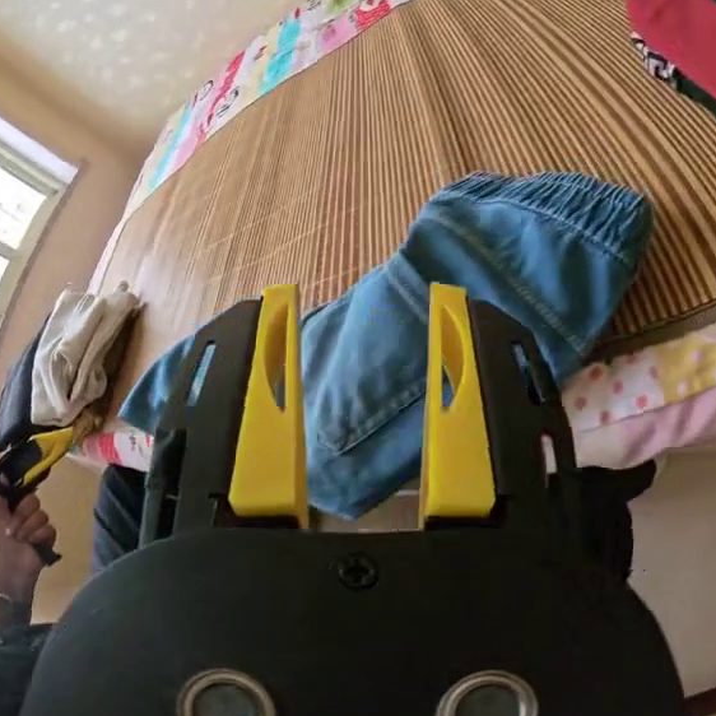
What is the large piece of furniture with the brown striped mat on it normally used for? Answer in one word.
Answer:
sleeping
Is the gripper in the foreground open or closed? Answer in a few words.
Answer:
It is open
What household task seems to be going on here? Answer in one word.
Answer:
folding
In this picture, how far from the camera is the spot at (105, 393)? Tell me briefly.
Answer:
Looks like 0.643 m.
